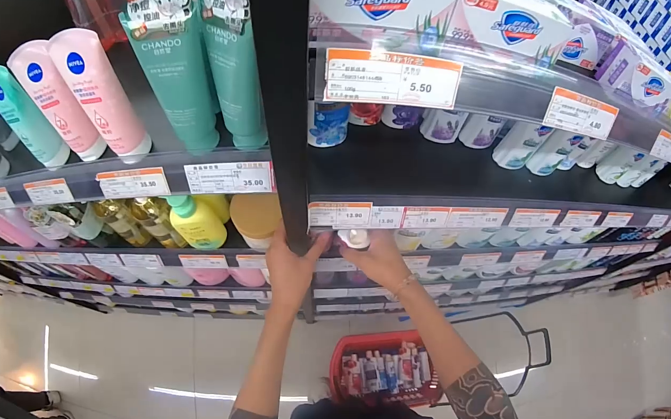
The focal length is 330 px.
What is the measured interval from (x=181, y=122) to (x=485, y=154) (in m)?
0.420

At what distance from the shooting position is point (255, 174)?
32.3 centimetres

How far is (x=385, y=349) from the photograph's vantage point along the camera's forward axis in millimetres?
1247

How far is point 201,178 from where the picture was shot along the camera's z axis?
319 millimetres

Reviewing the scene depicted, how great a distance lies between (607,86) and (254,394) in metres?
0.566

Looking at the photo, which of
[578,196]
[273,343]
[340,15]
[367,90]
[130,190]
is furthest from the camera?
[578,196]

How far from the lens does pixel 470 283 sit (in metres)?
0.923

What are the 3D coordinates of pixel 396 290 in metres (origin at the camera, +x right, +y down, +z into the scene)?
(0.086, 0.115, 0.446)

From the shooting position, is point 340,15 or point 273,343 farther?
point 273,343

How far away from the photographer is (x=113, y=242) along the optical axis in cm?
55.9

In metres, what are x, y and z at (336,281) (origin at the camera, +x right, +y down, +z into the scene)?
(0.003, 0.192, 0.861)

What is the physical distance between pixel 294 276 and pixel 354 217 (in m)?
0.124

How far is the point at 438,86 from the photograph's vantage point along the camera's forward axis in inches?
8.37

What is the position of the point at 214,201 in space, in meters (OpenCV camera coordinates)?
(-0.205, -0.015, 0.527)

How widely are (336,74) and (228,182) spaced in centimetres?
17.5

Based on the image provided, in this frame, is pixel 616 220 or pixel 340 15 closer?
pixel 340 15

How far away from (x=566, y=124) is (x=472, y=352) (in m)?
0.319

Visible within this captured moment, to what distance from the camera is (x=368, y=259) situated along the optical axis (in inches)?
18.19

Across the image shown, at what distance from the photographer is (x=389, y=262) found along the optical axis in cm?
45.3

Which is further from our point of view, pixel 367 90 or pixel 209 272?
pixel 209 272

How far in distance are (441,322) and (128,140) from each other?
452 millimetres

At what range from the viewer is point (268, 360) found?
16.07 inches

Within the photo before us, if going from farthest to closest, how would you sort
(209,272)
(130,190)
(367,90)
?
(209,272), (130,190), (367,90)
